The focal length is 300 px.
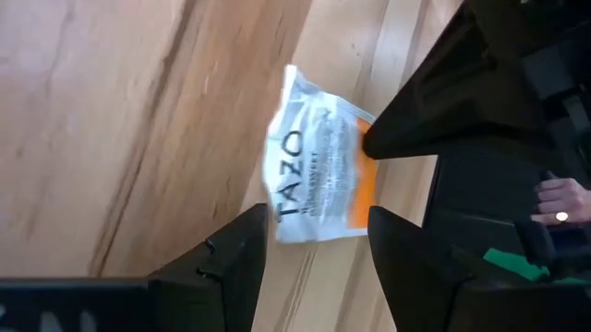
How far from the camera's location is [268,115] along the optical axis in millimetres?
110

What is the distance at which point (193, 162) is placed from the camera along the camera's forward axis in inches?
3.56

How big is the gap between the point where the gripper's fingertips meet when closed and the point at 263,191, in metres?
0.025

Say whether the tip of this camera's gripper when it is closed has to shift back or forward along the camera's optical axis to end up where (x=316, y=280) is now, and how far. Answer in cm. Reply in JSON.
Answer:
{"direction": "forward", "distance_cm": 3.4}

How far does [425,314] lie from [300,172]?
0.064m

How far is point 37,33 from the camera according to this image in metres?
0.062

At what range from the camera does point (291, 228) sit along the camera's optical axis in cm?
12.0

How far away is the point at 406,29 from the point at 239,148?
14.6cm

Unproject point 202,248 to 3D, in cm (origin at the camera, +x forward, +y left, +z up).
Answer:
(7.0, 2.2, -1.9)

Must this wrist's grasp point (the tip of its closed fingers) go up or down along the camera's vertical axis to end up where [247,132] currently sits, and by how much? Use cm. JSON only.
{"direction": "up", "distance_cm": 3.2}

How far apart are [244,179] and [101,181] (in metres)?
0.044

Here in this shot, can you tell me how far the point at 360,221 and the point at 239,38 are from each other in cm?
10.4

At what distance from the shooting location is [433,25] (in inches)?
8.48

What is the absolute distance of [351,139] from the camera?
0.139 m

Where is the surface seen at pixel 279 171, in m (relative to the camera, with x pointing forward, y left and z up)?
(0.112, 0.007, -0.001)

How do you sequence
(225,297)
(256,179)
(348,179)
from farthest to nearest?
(348,179), (256,179), (225,297)

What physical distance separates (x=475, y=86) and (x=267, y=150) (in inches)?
2.93

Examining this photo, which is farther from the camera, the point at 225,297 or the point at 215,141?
the point at 215,141

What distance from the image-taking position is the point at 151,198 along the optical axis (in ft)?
0.270

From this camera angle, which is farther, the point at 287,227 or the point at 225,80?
the point at 287,227

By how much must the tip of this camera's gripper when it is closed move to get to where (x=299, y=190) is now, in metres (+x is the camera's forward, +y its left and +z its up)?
(0.009, 0.009, 0.010)

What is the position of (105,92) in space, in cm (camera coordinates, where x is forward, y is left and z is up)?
(7.2, 4.6, 1.8)

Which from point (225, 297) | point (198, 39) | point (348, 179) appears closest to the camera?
point (225, 297)

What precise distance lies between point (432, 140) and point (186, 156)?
0.097 m

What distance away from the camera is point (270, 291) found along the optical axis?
120mm

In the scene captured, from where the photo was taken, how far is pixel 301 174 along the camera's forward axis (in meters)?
0.118

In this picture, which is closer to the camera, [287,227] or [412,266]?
[412,266]
